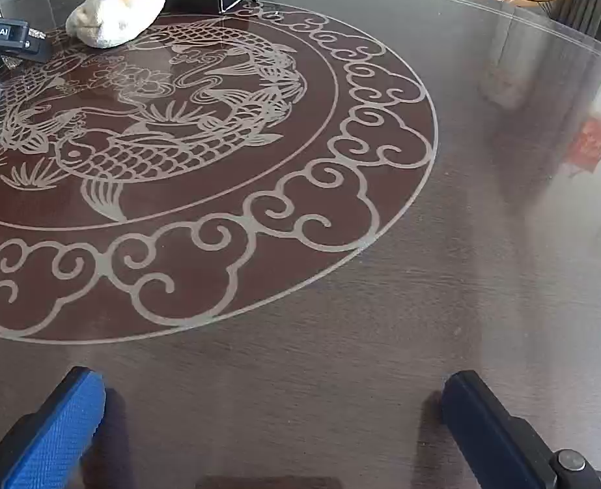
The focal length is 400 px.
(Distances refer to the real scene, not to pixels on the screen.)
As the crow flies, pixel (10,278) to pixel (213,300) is 84 millimeters.
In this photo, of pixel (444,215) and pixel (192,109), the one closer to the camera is pixel (444,215).
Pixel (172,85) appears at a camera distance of 210 millimeters.
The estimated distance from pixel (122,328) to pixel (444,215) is 130 millimeters.
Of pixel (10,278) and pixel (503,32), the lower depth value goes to pixel (10,278).
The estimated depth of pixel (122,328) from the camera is 120 millimeters.
